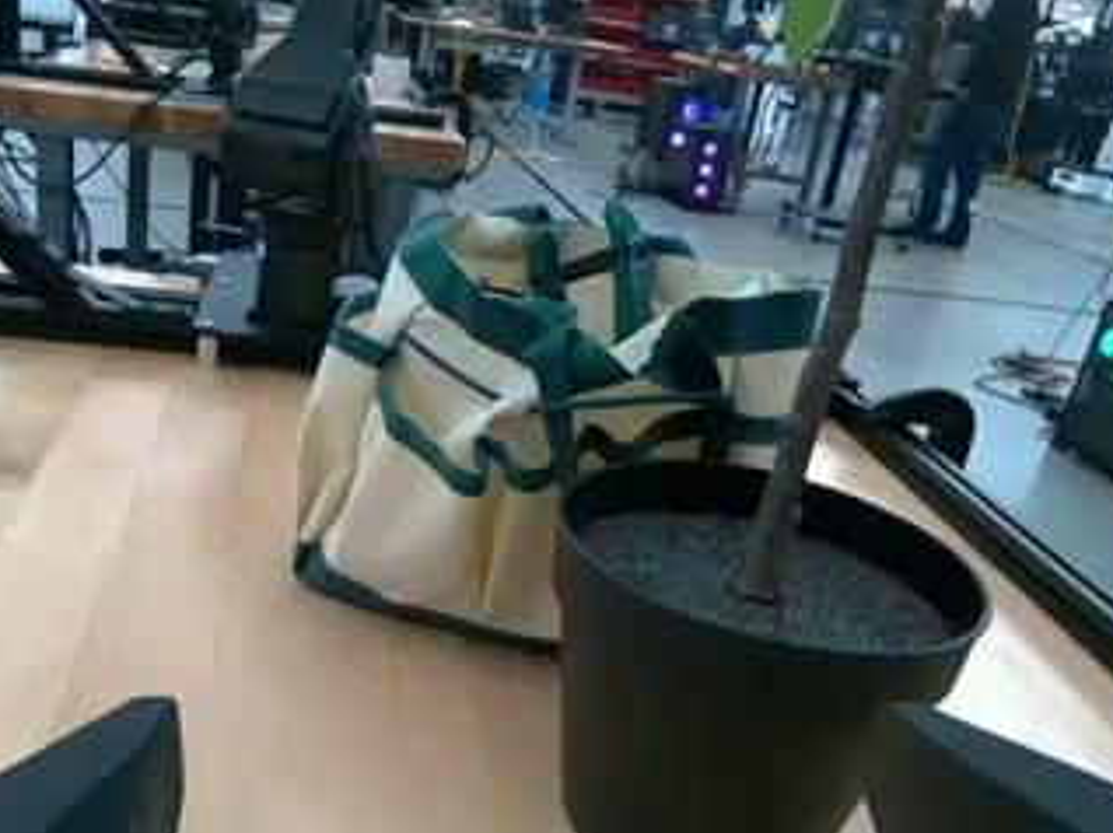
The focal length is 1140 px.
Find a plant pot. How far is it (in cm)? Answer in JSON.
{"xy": [722, 719], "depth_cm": 28.6}
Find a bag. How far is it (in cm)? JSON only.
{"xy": [551, 355], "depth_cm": 35.3}
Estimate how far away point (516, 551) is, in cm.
38.9
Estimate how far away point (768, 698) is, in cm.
27.8
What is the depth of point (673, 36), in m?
4.732
